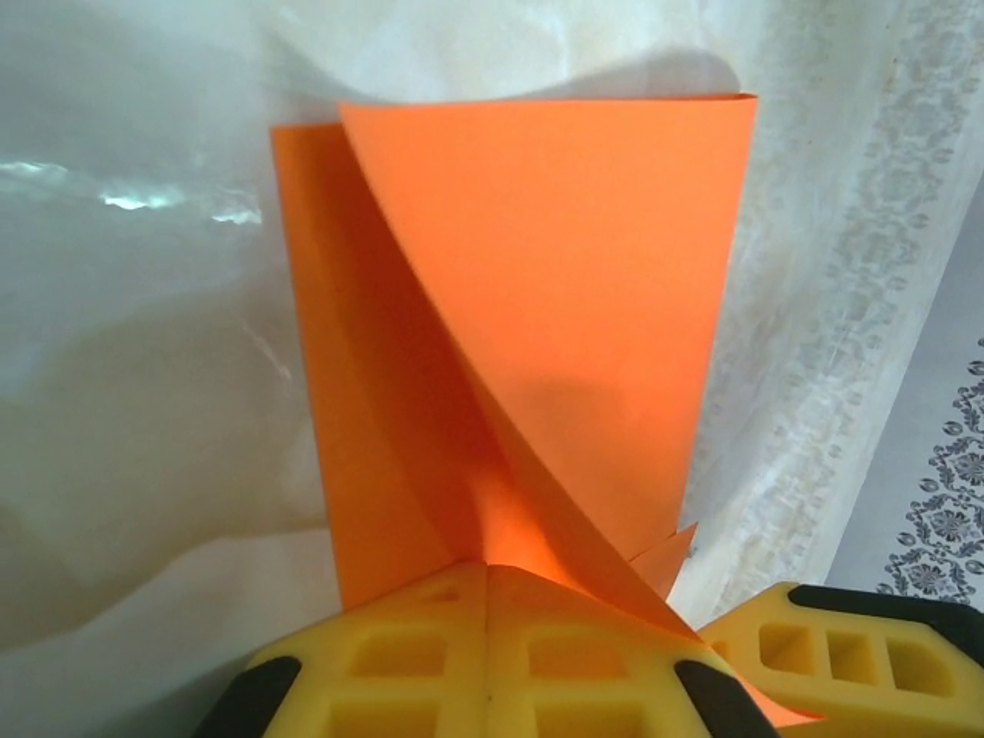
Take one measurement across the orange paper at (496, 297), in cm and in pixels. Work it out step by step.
Real size ≈ 6.2 cm
Opposite edges: (473, 559), (515, 101)
Size in pixels = √((515 - 473)² + (559 - 101)²) = 460 px
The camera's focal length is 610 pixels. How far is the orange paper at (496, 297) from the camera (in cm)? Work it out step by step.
Distance from the camera = focal length · real size / size in pixels = 610 · 6.2 / 460 = 8.2 cm
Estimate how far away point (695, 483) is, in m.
0.163
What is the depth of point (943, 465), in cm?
56.8
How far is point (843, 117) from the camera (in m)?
0.158
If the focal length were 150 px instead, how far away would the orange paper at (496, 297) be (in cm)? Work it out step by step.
Distance from the camera = focal length · real size / size in pixels = 150 · 6.2 / 460 = 2.0 cm
